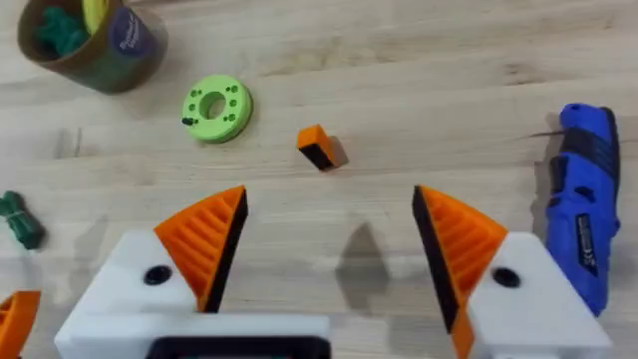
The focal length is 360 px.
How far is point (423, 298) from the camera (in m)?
0.363
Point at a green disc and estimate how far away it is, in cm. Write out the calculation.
Location: (217, 93)
Edge pixels: (191, 134), (241, 84)
Apparent size = √((241 - 191)² + (134 - 84)²) = 71 px
Physical size ≈ 8.8 cm
Distance from the camera = focal length × physical size / apparent size = 360 × 8.8 / 71 = 44.6 cm
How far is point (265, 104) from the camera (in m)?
0.461
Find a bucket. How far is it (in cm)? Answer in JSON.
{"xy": [110, 65], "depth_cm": 46.5}
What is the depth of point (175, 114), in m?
0.492
